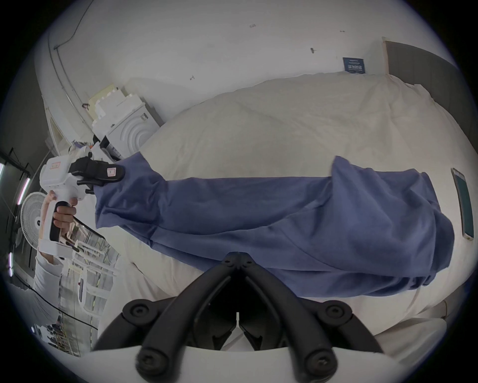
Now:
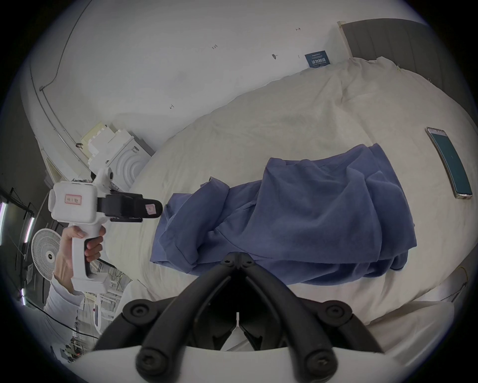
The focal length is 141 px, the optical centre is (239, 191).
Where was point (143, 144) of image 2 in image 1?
[154, 113]
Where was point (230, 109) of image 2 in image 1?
[260, 92]
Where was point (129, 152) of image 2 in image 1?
[137, 119]
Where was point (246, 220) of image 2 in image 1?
[314, 223]
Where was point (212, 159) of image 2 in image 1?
[246, 139]
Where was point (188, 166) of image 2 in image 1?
[212, 141]
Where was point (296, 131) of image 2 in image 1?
[349, 133]
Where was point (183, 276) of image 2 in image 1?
hidden
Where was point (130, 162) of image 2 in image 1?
[137, 130]
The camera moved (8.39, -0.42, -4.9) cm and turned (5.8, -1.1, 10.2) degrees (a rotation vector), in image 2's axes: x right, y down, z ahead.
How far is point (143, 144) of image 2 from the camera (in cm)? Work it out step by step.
In image 1: (154, 113)
Lens distortion: too large to triangulate
Estimated depth ≈ 144.4 cm
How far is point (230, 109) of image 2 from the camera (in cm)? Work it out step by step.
In image 1: (260, 92)
Lens distortion: too large to triangulate
Estimated depth ≈ 69.5 cm
